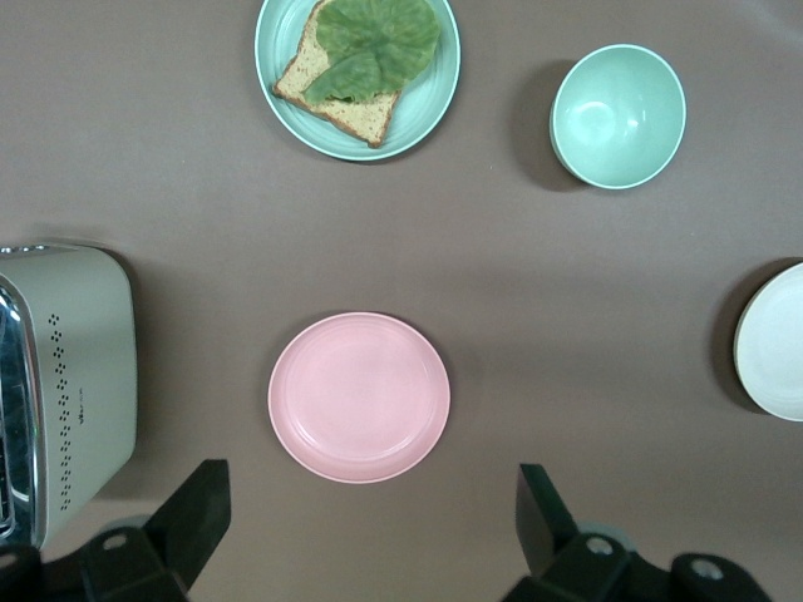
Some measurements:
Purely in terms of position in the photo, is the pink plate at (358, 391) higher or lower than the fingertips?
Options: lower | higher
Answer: higher
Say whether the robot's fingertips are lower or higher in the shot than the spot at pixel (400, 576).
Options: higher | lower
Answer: higher
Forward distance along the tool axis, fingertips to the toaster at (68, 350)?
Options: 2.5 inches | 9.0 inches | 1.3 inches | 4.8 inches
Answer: 9.0 inches
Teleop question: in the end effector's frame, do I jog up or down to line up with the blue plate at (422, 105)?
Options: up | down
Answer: up
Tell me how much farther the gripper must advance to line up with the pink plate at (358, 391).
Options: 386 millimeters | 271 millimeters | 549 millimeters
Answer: 386 millimeters
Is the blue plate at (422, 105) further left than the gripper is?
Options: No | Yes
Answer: No
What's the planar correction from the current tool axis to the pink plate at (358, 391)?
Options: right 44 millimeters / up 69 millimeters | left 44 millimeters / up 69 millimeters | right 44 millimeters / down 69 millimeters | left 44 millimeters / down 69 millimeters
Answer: left 44 millimeters / down 69 millimeters
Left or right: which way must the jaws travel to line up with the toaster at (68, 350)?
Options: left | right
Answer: left
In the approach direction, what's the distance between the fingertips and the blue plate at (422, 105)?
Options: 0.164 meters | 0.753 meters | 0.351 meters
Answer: 0.351 meters
